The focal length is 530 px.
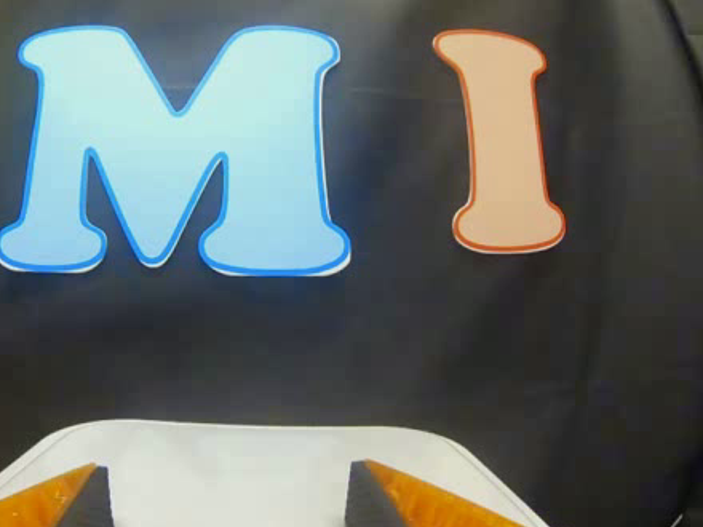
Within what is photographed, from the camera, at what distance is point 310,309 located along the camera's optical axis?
0.489m

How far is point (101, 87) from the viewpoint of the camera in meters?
0.448

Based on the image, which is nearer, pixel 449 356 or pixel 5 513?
pixel 5 513

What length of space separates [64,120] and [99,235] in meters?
0.145

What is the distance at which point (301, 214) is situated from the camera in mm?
479

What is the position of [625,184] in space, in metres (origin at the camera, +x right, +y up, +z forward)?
(0.355, 0.107, 0.576)

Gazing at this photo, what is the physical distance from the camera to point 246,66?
47.4cm

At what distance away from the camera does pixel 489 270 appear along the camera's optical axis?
0.539 meters

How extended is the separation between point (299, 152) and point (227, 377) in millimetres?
257

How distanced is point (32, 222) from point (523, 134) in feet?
1.772

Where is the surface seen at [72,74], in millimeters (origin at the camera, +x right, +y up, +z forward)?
(-282, 230, 443)

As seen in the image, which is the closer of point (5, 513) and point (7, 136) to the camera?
point (5, 513)

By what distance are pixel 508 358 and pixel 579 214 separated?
205mm

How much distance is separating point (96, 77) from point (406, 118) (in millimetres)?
328

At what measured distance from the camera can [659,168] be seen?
58.2 cm

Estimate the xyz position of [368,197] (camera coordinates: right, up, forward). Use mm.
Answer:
(18, 74, 503)

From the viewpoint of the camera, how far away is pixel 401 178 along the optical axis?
0.513 metres

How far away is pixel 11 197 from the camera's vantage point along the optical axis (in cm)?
43.2

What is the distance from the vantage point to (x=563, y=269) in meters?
0.560

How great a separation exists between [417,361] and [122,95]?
1.420 ft
